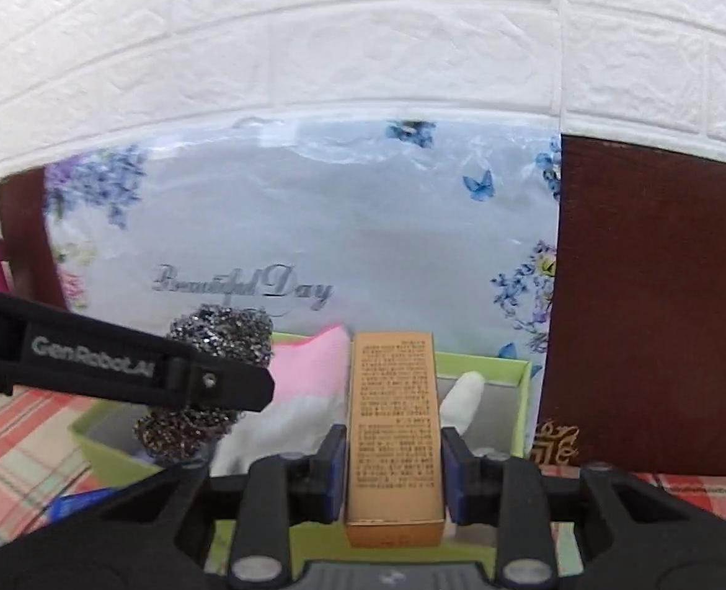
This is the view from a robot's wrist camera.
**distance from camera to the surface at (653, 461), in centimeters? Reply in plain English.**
The distance from the camera to the surface at (653, 461) is 29.7 cm.

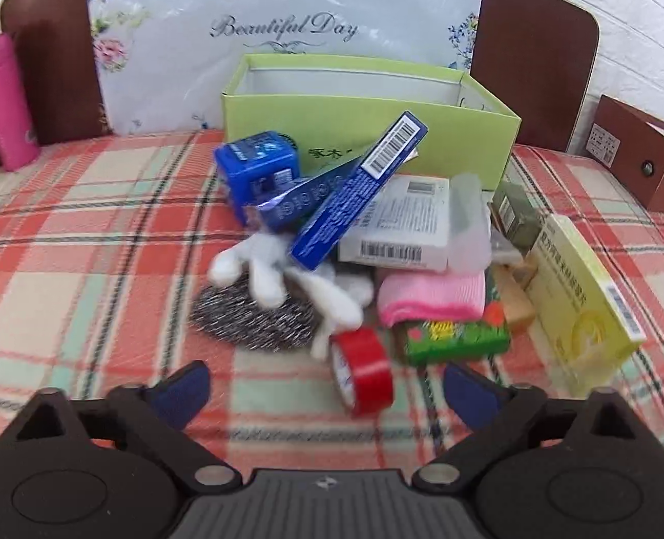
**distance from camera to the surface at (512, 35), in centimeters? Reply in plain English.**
The distance from the camera to the surface at (512, 35) is 39.6 cm.

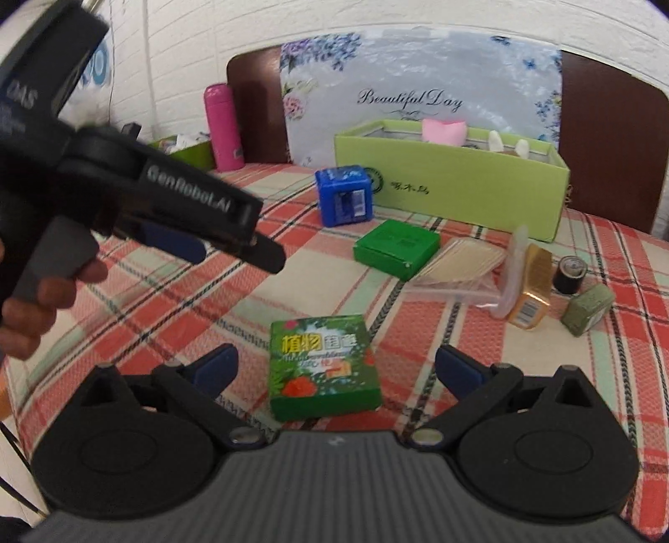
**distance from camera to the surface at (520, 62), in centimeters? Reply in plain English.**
The distance from the camera to the surface at (520, 62) is 31.1 cm.

